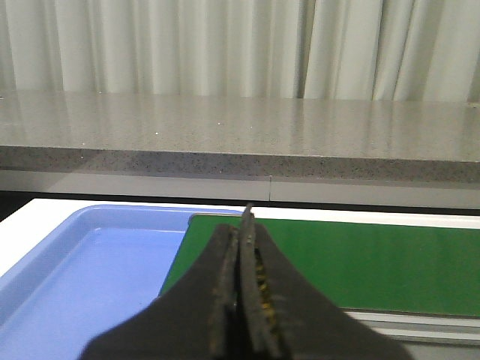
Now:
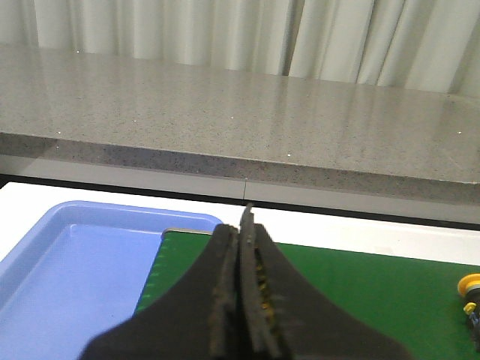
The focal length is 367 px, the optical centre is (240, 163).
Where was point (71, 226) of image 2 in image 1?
[96, 229]
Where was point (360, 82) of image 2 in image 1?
[376, 98]
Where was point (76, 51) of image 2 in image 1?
[99, 92]
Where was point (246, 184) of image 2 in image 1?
[271, 184]
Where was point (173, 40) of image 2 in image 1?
[189, 74]
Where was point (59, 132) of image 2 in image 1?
[83, 143]
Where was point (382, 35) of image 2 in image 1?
[393, 50]
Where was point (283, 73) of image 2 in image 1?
[298, 97]
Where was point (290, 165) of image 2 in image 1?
[315, 158]
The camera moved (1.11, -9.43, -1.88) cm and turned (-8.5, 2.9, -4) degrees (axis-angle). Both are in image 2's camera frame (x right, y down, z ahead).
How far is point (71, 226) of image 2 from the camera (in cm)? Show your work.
In image 1: (96, 229)
Lens distortion: small
Without the rotation = (96, 229) rotated by (8.5, -2.9, 4) degrees = (74, 164)
Shift in y = 164 − 226 = -62 px
Pixels from centre = 164 − 163 = 1 px
Depth = (focal length × move down − pixels from centre × move ahead) ÷ shift = (367 × (-9.43) − 1 × (-1.88)) ÷ (-62) = (-3460.81 − (-1.88)) ÷ (-62) = -3458.93 ÷ (-62) = 55.8 cm
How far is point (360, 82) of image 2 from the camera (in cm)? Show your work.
In image 1: (376, 98)
Lens distortion: small
Without the rotation = (376, 98) rotated by (8.5, -2.9, 4) degrees = (366, 51)
Shift in y = 51 − 82 = -31 px
Pixels from centre = 51 − 163 = -112 px
Depth = (focal length × move down − pixels from centre × move ahead) ÷ shift = (367 × (-9.43) − (-112) × (-1.88)) ÷ (-31) = (-3460.81 − 210.56) ÷ (-31) = -3671.37 ÷ (-31) = 118.4 cm
